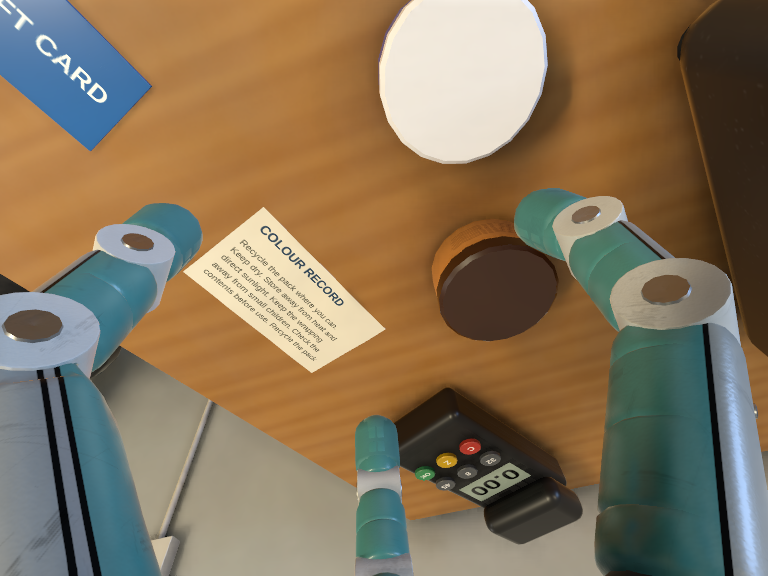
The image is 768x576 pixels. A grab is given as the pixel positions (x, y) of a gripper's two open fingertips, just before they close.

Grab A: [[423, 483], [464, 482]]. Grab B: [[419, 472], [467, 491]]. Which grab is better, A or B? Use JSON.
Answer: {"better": "A", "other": "blocked"}

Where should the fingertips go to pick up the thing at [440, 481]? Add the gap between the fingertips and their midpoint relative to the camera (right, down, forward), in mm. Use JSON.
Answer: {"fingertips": [[421, 483], [468, 479]], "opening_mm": 44, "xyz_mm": [56, 179, 365]}

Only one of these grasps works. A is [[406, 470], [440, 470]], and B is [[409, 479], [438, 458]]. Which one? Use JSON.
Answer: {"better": "A", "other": "blocked"}

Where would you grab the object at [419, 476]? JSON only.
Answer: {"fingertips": [[402, 472], [445, 467]]}

